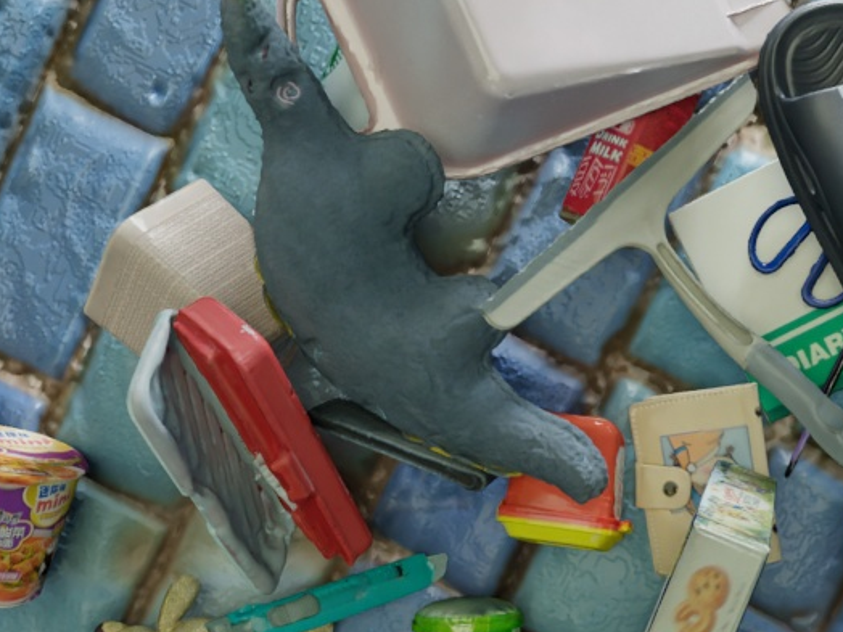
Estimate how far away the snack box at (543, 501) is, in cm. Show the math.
Edges: (564, 413), (564, 546)
Actual size ≈ 8.3 cm
Apparent size = 546 - 413 = 133 px
Focal length ≈ 1480 px
Distance from the camera = focal length * actual size / apparent size = 1480 * 8.3 / 133 = 92.4 cm
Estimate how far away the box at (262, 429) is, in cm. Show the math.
Edges: (198, 299), (350, 564)
Actual size ≈ 18.4 cm
Apparent size = sqrt((350 - 198)^2 + (564 - 299)^2) = 305 px
Distance from the camera = focal length * actual size / apparent size = 1480 * 18.4 / 305 = 89.3 cm
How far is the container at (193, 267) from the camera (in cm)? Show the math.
Edges: (84, 313), (275, 315)
Actual size ≈ 12.1 cm
Apparent size = sqrt((275 - 84)^2 + (315 - 313)^2) = 191 px
Distance from the camera = focal length * actual size / apparent size = 1480 * 12.1 / 191 = 93.8 cm
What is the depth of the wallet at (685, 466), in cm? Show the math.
Edges: (665, 394), (665, 577)
Actual size ≈ 11.7 cm
Apparent size = 577 - 394 = 183 px
Distance from the camera = focal length * actual size / apparent size = 1480 * 11.7 / 183 = 94.6 cm
